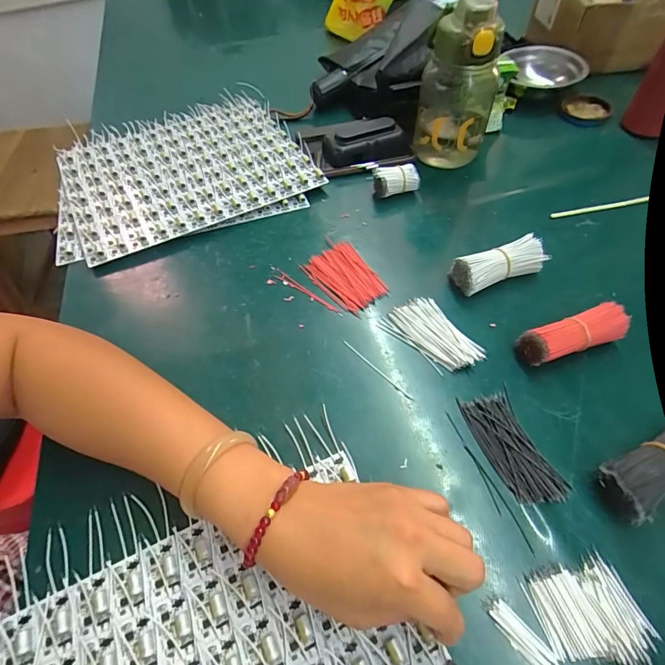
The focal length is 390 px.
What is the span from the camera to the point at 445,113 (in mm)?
455

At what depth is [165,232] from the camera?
0.445 m

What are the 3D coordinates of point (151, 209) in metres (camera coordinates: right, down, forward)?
(-0.214, -0.146, 0.467)

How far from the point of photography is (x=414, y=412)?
1.087 ft

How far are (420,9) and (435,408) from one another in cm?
53.7

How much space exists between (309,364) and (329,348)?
0.081 ft

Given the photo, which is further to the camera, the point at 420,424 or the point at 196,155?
the point at 196,155

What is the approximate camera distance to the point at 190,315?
0.401m

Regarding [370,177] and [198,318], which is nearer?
[198,318]

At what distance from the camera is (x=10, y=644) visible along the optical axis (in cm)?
24.5

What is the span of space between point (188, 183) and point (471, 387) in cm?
40.7

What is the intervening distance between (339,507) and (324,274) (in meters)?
0.249

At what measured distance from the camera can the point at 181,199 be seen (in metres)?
0.474

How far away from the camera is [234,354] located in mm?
368

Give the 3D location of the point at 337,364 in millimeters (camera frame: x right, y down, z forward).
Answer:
(4, 29, 361)

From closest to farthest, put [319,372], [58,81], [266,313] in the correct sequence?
[319,372] → [266,313] → [58,81]

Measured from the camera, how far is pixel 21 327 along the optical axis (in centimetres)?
28.3

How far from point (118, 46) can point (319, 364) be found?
1.244 meters

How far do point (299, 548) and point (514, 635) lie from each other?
0.152 m

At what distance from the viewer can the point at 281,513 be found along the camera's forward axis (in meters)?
0.231

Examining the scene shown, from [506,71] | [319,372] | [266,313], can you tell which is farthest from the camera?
[506,71]

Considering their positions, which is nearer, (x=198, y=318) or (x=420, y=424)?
(x=420, y=424)

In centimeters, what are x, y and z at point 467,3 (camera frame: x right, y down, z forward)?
(12.8, -31.3, 37.5)
